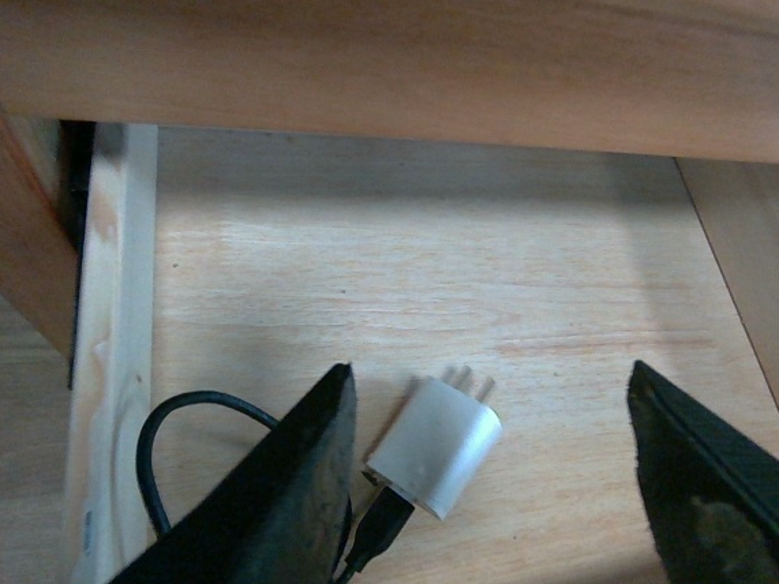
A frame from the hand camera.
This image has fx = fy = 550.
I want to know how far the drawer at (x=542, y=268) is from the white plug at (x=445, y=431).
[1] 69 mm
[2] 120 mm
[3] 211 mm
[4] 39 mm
2
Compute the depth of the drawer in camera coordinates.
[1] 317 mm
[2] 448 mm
1
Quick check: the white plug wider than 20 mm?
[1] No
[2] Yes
2
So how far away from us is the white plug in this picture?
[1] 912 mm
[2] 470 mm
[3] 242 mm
3
